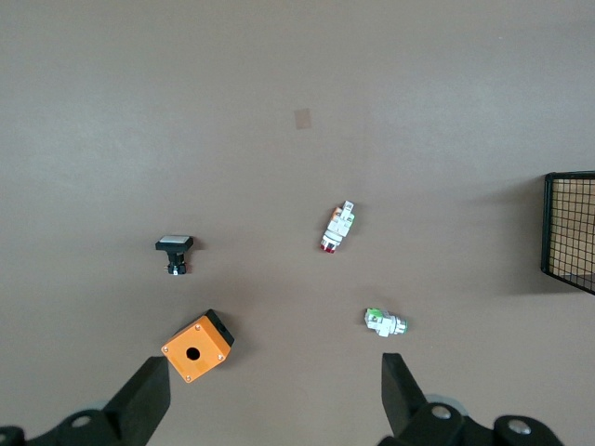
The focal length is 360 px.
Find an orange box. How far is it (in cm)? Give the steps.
Position in the image: (199, 347)
Edges: (174, 366), (225, 328)
Apparent size = sqrt((225 - 174)^2 + (366 - 328)^2) = 64 px
Actual size ≈ 9.5 cm
Distance = focal length * actual size / apparent size = 360 * 9.5 / 64 = 53.4 cm
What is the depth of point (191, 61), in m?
0.545
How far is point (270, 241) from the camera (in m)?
0.583
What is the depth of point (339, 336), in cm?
60.1
